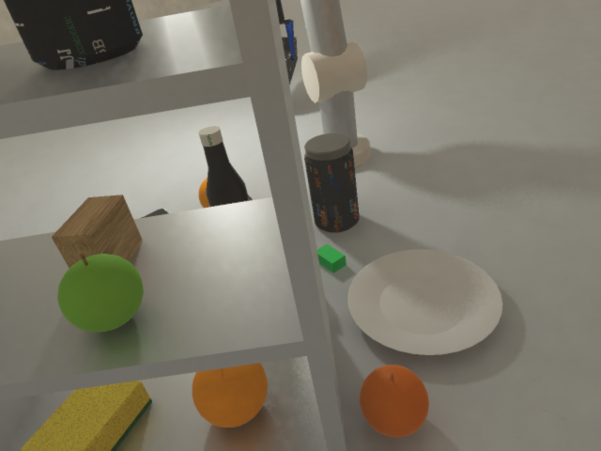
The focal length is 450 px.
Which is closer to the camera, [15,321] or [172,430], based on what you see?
[15,321]

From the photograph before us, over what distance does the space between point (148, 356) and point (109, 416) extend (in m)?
0.201

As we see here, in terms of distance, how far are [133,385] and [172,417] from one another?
0.184ft

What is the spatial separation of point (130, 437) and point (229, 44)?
1.434 feet

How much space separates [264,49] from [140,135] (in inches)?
48.03

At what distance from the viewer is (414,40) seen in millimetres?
1729

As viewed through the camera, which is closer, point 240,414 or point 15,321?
point 15,321

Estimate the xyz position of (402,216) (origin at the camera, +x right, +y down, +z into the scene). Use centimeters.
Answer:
(17.8, -1.6, 78.5)

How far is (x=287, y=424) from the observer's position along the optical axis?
0.477 m

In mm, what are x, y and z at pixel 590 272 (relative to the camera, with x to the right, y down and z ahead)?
(392, 64, 610)

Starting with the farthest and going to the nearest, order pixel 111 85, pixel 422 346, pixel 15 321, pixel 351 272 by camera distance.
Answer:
1. pixel 351 272
2. pixel 422 346
3. pixel 15 321
4. pixel 111 85

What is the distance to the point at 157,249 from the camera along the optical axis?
0.440 metres

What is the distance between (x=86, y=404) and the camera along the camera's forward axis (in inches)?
19.28

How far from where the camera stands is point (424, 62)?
4.876 ft

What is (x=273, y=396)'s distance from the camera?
0.507 m

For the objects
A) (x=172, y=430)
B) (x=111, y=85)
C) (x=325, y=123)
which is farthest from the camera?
(x=325, y=123)

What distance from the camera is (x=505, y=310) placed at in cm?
57.9

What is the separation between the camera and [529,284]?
610 mm

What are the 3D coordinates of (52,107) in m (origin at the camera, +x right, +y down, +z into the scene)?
(-0.119, -0.057, 0.217)

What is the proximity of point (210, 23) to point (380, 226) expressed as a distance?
0.517 metres

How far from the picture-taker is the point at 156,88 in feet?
0.703

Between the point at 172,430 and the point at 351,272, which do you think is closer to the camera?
the point at 172,430

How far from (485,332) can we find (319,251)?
271mm
